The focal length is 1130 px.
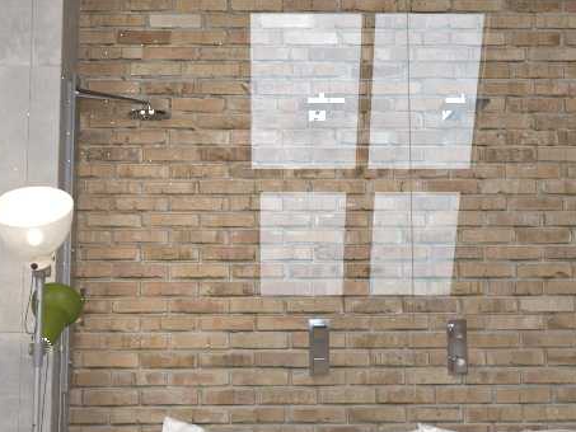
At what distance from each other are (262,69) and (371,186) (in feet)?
1.96

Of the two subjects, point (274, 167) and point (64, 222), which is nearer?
point (64, 222)

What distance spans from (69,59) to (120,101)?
0.25 metres

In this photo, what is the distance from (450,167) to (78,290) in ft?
4.70

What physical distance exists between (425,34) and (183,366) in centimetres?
151

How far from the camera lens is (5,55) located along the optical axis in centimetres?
481

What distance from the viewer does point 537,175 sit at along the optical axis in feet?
13.7

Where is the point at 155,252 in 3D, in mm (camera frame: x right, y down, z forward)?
(-480, 130, 4115)

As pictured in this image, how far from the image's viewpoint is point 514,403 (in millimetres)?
4090

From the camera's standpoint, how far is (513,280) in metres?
4.13

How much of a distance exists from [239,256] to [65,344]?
2.29 feet

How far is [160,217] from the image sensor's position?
13.5 ft

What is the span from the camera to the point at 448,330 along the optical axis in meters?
4.11

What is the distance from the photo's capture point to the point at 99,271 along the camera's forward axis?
4.10m

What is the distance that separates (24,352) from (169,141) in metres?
0.92

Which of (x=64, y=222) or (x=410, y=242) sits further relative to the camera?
(x=410, y=242)

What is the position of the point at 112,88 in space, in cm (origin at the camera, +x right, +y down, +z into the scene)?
(-65, -47, 416)

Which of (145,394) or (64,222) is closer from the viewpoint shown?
(64,222)

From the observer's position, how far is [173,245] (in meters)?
4.12

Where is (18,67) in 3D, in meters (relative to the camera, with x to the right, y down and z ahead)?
(-1.16, -0.64, 4.81)

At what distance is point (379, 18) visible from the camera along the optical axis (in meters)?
4.21
